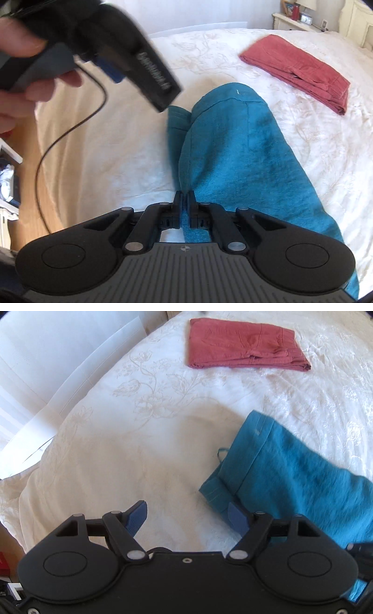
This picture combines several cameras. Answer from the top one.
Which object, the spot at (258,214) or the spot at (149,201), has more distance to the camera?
The spot at (149,201)
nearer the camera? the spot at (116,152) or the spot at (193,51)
The spot at (116,152)
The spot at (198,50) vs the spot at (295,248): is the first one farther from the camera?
Yes
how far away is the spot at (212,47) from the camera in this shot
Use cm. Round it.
40 centimeters
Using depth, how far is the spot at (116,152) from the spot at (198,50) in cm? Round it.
34 centimeters
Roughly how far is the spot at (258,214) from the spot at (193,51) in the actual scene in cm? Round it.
44 centimeters
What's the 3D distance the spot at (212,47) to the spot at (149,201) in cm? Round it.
42 centimeters
